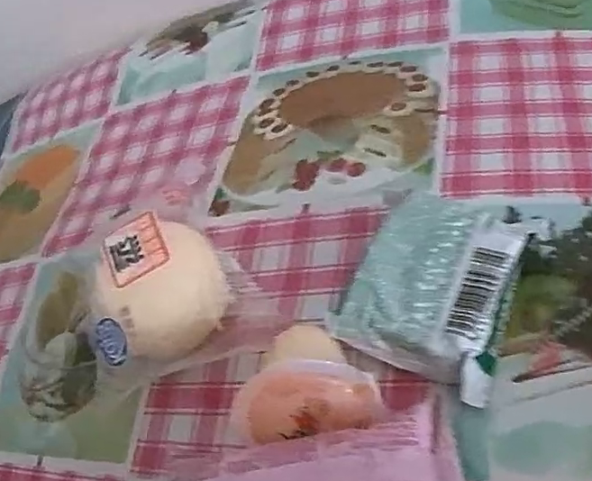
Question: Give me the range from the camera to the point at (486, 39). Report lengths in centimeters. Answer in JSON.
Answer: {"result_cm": 29}

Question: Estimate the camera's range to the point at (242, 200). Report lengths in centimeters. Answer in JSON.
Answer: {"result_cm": 28}

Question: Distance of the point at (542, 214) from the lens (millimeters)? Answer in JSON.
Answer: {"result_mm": 210}

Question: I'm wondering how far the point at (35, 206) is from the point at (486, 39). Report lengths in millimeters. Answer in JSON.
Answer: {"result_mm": 316}

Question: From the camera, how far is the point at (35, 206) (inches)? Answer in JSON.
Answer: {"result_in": 15}

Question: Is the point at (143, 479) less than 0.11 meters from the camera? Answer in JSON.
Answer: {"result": false}

